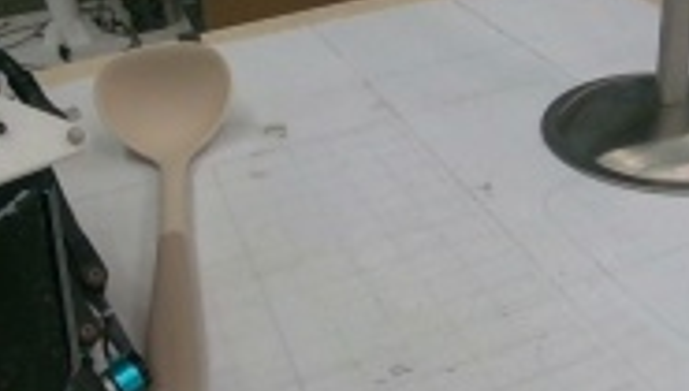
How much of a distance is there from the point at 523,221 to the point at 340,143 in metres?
0.14

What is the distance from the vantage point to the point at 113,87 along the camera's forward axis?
1.751 ft

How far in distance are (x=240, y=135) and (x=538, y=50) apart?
0.23 m

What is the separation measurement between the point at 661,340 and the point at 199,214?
0.836ft

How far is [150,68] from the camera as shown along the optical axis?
1.783 feet

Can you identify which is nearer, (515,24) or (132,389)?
(132,389)

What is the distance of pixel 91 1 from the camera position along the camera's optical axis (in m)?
2.78

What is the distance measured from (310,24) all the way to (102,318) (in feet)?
1.48

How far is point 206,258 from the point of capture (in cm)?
42.2

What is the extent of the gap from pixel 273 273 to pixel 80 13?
8.439 ft

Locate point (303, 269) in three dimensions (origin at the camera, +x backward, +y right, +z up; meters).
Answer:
(-0.402, -0.020, -0.037)

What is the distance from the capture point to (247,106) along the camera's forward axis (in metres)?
0.58

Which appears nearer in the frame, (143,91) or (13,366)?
(13,366)

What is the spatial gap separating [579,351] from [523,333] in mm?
25

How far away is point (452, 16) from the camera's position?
678 mm

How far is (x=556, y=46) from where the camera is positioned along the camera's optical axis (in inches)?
23.66

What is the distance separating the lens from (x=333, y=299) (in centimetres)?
38.0

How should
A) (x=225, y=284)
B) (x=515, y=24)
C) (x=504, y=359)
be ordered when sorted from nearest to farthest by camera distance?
1. (x=504, y=359)
2. (x=225, y=284)
3. (x=515, y=24)

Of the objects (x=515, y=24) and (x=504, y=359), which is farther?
(x=515, y=24)

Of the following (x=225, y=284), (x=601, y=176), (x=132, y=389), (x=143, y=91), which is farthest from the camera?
(x=143, y=91)

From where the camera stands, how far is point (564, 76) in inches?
21.79

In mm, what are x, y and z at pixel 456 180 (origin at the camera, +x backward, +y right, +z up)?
(-457, 64, 9)

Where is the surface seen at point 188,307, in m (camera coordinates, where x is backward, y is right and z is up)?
(-0.375, -0.072, -0.051)
